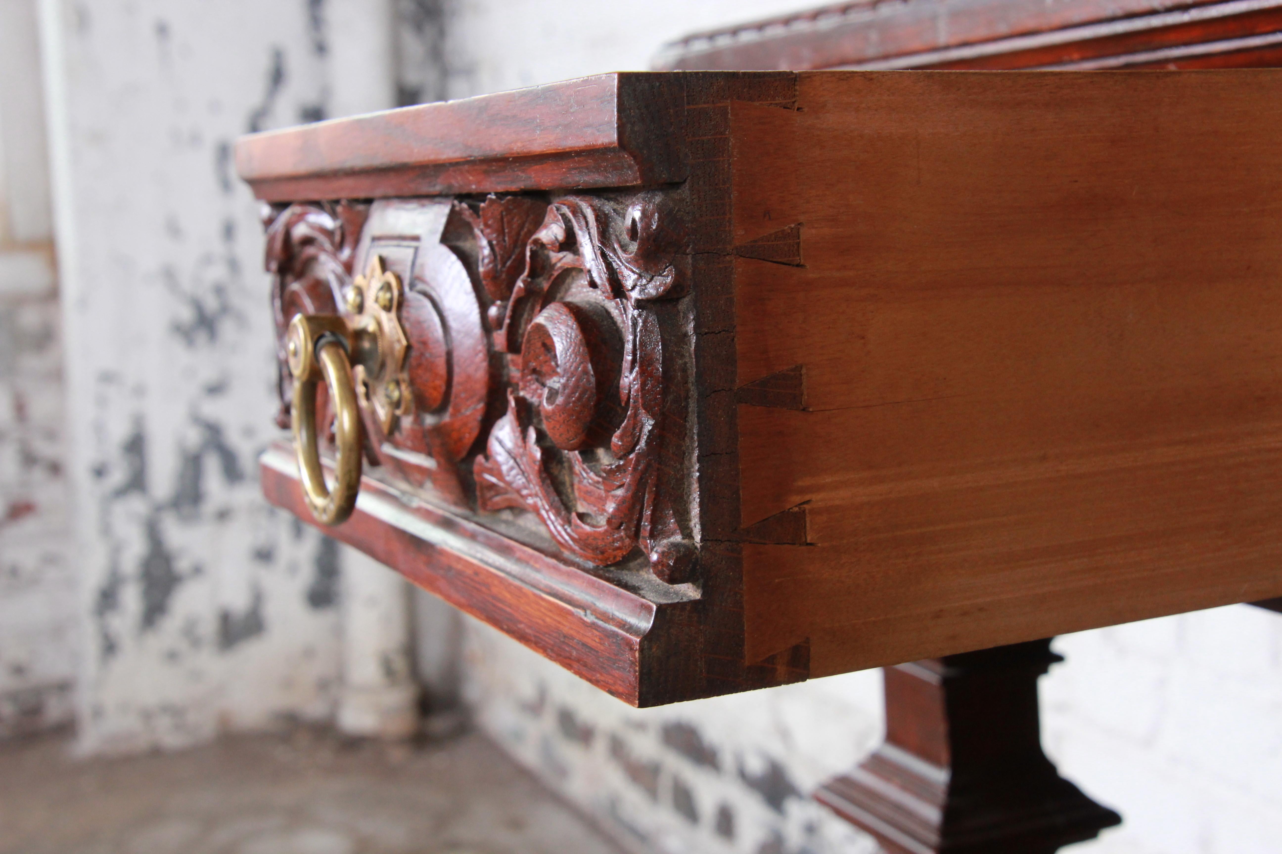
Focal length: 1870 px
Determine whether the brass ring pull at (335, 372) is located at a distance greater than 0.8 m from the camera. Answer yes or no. no
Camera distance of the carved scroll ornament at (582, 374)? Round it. around 0.38 m
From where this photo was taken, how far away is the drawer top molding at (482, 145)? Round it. around 0.41 m
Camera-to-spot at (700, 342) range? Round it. around 0.36 m
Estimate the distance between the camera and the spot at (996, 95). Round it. around 0.38 m
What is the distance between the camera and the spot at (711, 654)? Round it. around 0.37 m
